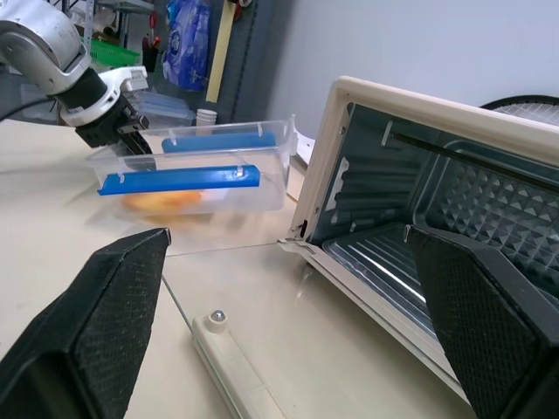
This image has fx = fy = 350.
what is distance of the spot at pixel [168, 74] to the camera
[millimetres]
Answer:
1166 mm
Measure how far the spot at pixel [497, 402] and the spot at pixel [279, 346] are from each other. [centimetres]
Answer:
20.2 cm
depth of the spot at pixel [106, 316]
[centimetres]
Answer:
6.3 cm
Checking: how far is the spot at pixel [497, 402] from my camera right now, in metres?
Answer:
0.063 m
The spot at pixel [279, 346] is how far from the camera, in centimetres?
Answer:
25.1 cm
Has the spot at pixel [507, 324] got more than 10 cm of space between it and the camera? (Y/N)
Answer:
N
